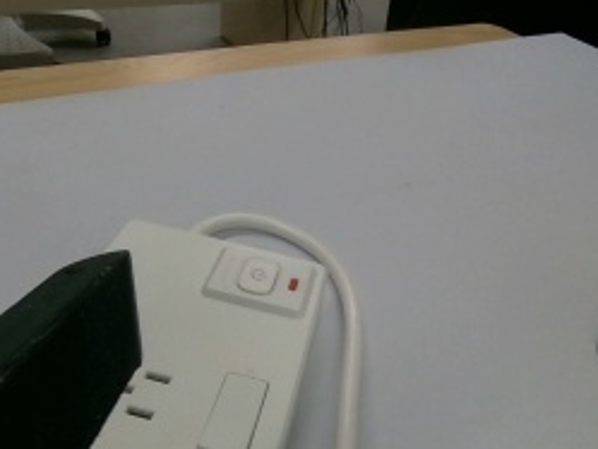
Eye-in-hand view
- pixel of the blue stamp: Blue stamp not visible.
